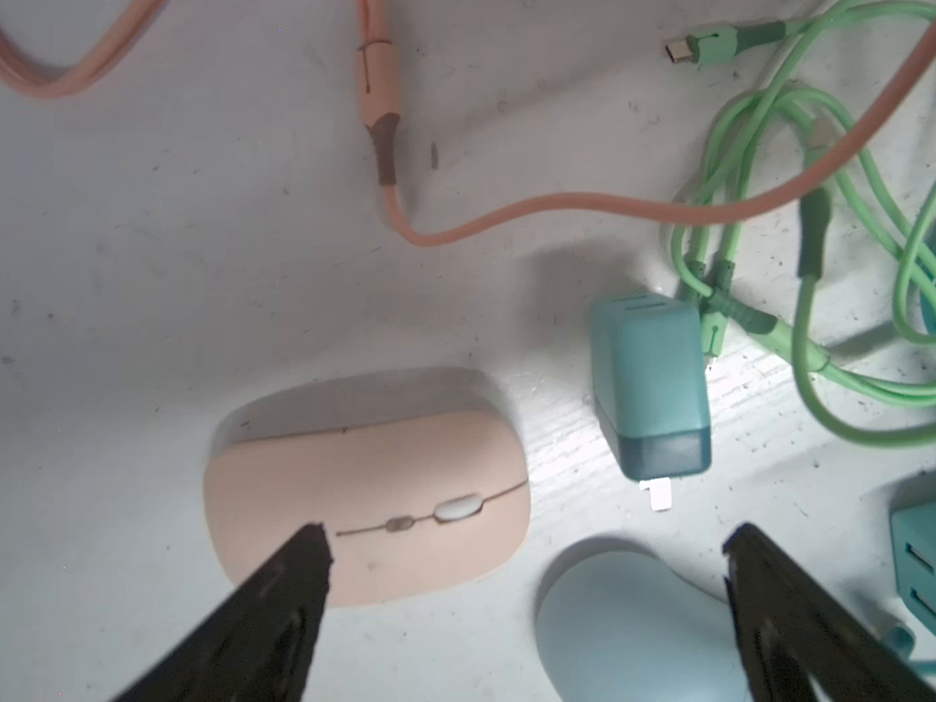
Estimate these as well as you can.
**how far is the pink mouse located at (x=371, y=454) off the gripper centerline, left or right, in millimetres?**
48 millimetres to the left

**Point to a teal charger, then give the depth in millimetres.**
(x=650, y=384), 124 millimetres

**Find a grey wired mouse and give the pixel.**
Not in this picture

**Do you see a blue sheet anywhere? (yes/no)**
No

**How far forward of the tool tip is the blue mouse, along the tool axis, in millimetres?**
27 millimetres

